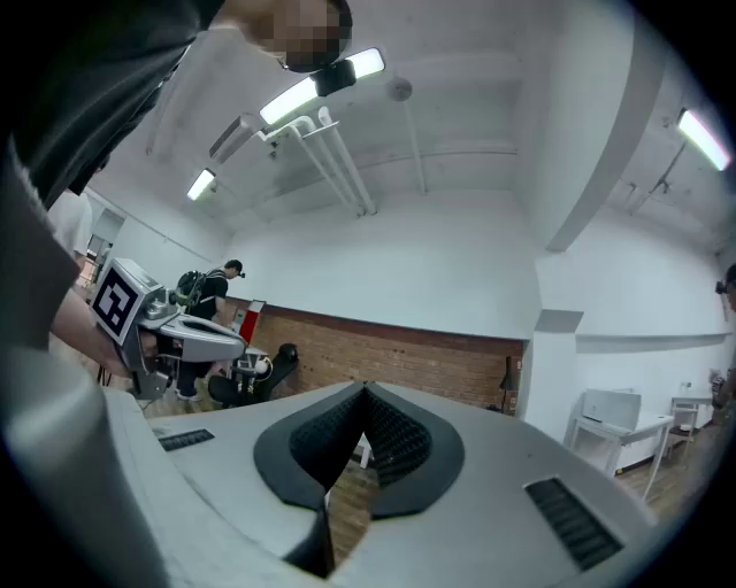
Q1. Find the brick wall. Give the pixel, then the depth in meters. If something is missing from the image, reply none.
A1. (428, 365), 1.5 metres

